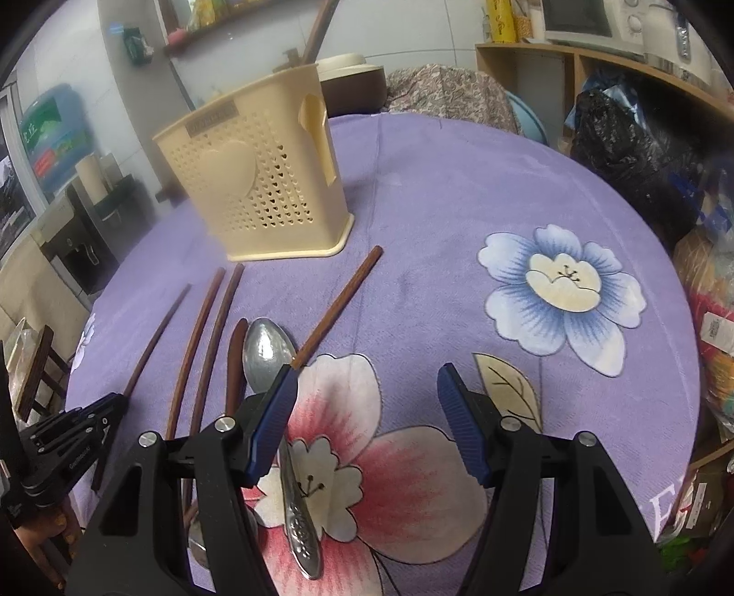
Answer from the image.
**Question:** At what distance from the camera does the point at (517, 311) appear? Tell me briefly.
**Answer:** The z-distance from the camera to the point at (517, 311) is 16.4 cm.

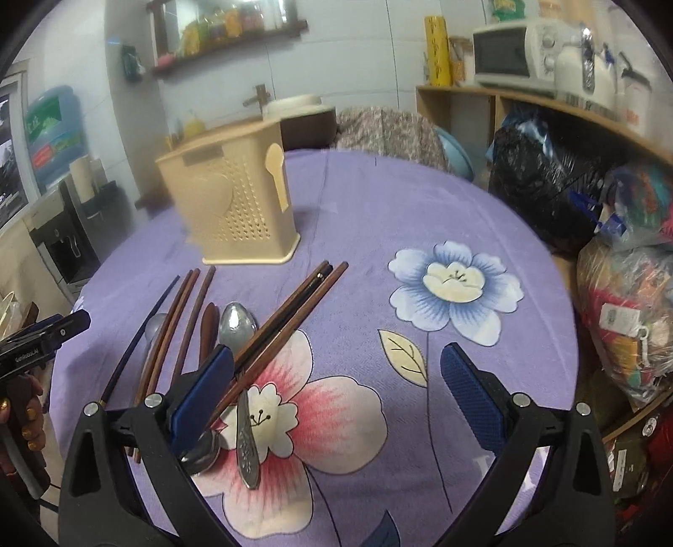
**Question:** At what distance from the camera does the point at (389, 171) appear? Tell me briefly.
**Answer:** The z-distance from the camera to the point at (389, 171) is 47.6 cm.

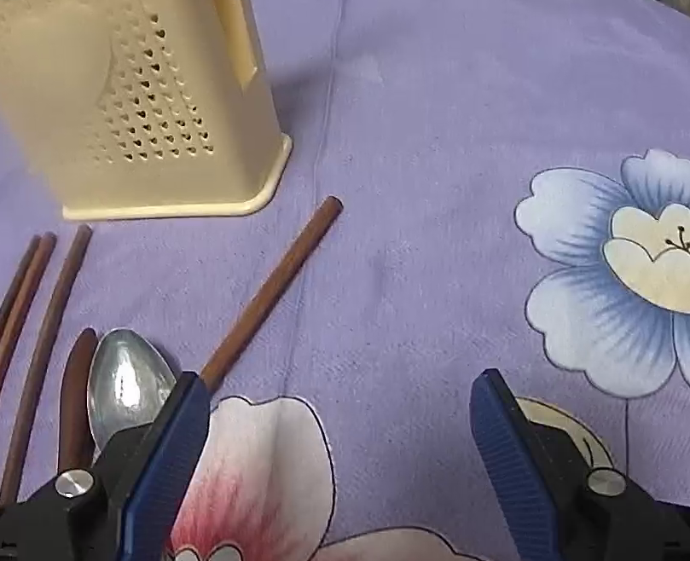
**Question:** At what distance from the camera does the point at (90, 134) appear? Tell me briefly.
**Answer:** The z-distance from the camera to the point at (90, 134) is 21.9 cm.

